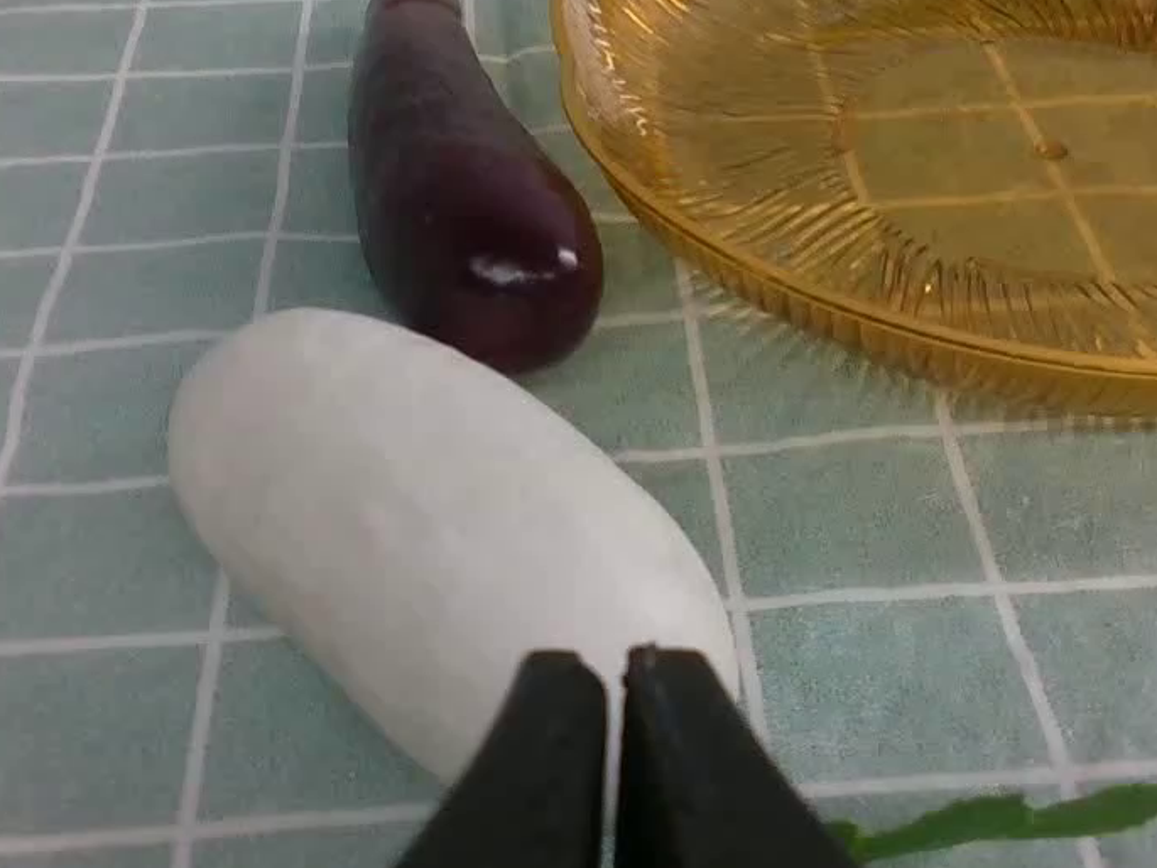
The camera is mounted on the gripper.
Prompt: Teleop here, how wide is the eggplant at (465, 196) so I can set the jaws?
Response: 0.04 meters

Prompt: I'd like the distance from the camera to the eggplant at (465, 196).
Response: 0.30 meters

